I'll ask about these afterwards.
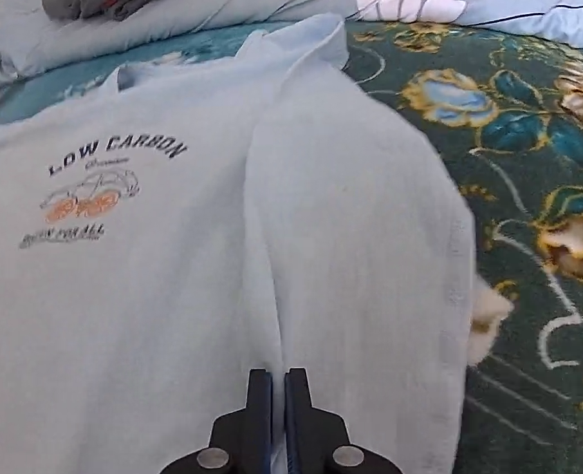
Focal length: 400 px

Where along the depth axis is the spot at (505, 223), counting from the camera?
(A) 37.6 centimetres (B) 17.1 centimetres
(B) 17.1 centimetres
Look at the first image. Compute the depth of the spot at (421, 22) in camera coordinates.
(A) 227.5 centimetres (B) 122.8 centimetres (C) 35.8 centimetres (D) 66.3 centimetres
(C) 35.8 centimetres
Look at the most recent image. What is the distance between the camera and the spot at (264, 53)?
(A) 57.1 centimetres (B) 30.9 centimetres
(B) 30.9 centimetres
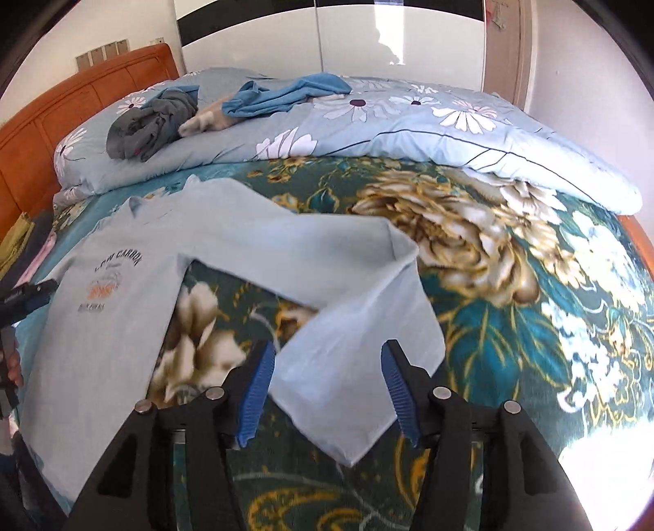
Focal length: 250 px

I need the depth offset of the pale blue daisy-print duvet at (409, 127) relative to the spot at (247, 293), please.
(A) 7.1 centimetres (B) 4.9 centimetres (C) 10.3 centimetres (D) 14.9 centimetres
(C) 10.3 centimetres
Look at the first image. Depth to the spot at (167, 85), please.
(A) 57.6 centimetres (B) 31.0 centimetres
(B) 31.0 centimetres
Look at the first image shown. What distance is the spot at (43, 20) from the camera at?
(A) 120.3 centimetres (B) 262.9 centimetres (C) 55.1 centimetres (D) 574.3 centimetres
(C) 55.1 centimetres
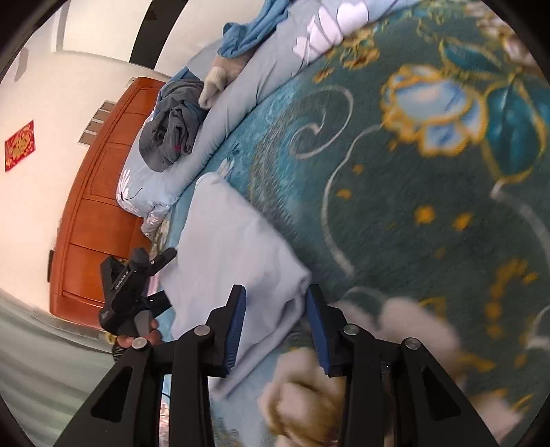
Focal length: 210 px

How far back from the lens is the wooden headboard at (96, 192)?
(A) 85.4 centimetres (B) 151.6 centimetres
(A) 85.4 centimetres
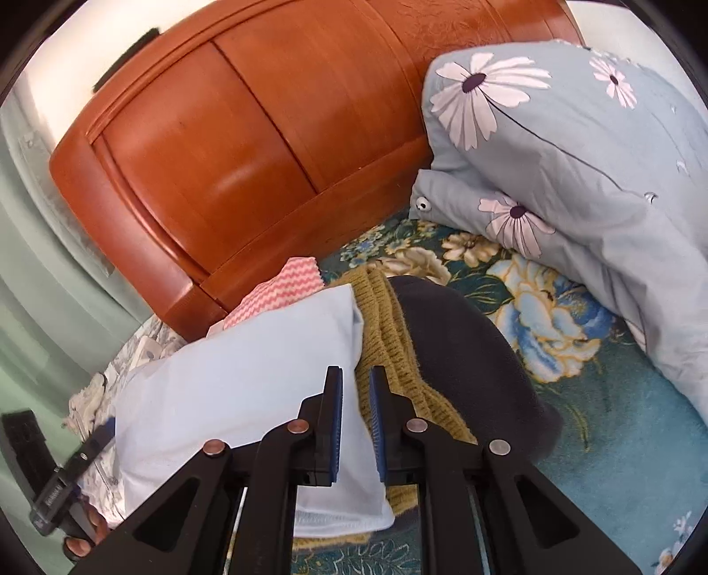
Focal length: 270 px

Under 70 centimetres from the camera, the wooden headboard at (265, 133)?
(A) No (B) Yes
(B) Yes
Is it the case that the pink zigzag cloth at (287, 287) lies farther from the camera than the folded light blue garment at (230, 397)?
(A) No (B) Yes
(B) Yes
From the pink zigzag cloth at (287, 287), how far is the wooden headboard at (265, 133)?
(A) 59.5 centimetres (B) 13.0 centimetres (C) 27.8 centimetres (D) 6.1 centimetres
(C) 27.8 centimetres
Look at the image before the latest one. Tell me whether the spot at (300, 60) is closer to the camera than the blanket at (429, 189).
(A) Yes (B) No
(B) No
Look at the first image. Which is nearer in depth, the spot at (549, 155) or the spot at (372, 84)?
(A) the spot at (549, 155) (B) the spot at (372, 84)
(A) the spot at (549, 155)
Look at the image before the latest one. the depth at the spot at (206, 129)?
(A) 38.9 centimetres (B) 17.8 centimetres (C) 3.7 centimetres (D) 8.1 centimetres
(A) 38.9 centimetres
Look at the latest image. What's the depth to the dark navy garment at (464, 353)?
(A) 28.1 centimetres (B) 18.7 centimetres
(B) 18.7 centimetres
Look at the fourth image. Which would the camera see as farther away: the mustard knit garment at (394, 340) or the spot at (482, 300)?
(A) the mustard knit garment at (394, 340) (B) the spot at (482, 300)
(B) the spot at (482, 300)
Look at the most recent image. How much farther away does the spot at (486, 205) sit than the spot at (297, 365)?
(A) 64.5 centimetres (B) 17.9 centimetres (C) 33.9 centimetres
(B) 17.9 centimetres
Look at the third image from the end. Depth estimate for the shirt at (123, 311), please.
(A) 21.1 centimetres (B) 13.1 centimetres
(A) 21.1 centimetres
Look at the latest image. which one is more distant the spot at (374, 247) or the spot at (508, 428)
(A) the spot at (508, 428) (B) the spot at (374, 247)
(B) the spot at (374, 247)
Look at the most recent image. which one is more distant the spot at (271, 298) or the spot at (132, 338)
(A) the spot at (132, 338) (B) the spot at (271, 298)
(A) the spot at (132, 338)
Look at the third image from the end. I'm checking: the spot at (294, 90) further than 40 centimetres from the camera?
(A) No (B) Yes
(B) Yes
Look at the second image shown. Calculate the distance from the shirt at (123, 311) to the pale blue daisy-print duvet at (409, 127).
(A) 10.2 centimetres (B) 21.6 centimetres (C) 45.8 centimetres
(C) 45.8 centimetres
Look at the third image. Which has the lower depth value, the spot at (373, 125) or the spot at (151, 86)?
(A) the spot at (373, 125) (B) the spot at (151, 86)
(A) the spot at (373, 125)
